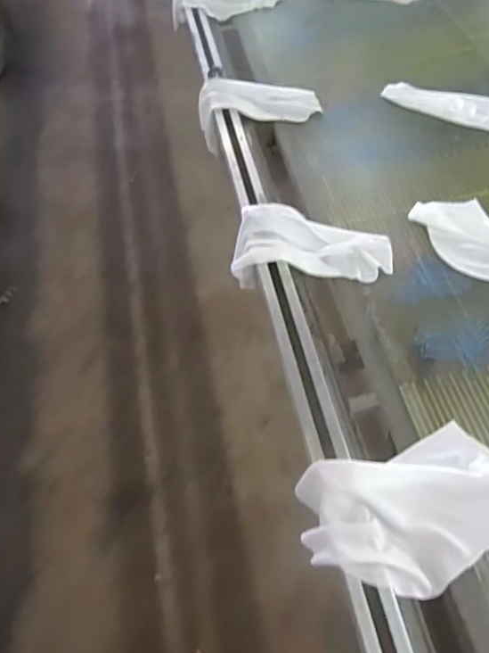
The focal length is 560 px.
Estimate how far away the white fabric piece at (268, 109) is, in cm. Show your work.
Opposite edges: (202, 131), (314, 91)
Real size: about 27.2 cm
Apparent size = sqrt((314 - 202)^2 + (131 - 91)^2) = 119 px
Distance from the camera = focal length * real size / apparent size = 560 * 27.2 / 119 = 128.0 cm
